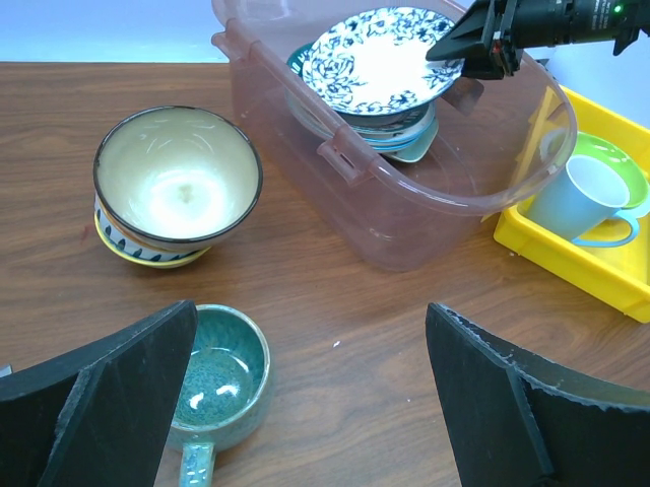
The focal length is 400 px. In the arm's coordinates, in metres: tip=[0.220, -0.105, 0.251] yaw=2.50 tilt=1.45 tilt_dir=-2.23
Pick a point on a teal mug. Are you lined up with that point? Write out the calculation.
Teal mug: pixel (226, 391)
Where the gripper would land if it went straight down: (267, 430)
Offset right in the image: about -0.038 m
Offset up in the image: about 0.029 m
Image right, in the arm's axes = (cos(yaw), sin(yaw)) = (cos(2.50), sin(2.50)) = (-0.801, 0.598)
Image up, in the arm's axes = (-sin(yaw), cos(yaw)) = (-0.598, -0.801)
Move = offset right * image right + offset up * image up = -0.038 * (-0.801, 0.598) + 0.029 * (-0.598, -0.801) = (0.013, -0.046) m
Target = tip + move = (0.220, -0.105) + (0.013, -0.046) = (0.233, -0.151) m
Distance to move = sqrt(0.013^2 + (-0.046)^2) = 0.048 m
Lined up (within 0.02 m)? 0.048 >= 0.02, so no
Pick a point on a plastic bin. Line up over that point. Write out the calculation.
Plastic bin: pixel (404, 213)
Where the gripper would land if it went straight down: (267, 430)
Offset right in the image: about 0.102 m
Offset up in the image: about 0.166 m
Image right, in the arm's axes = (cos(yaw), sin(yaw)) = (cos(2.50), sin(2.50)) = (-0.801, 0.598)
Image up, in the arm's axes = (-sin(yaw), cos(yaw)) = (-0.598, -0.801)
Move = offset right * image right + offset up * image up = 0.102 * (-0.801, 0.598) + 0.166 * (-0.598, -0.801) = (-0.181, -0.072) m
Target = tip + move = (0.220, -0.105) + (-0.181, -0.072) = (0.039, -0.177) m
Distance to move = sqrt((-0.181)^2 + (-0.072)^2) = 0.195 m
Lined up before the move (within 0.02 m)? 0.195 >= 0.02, so no
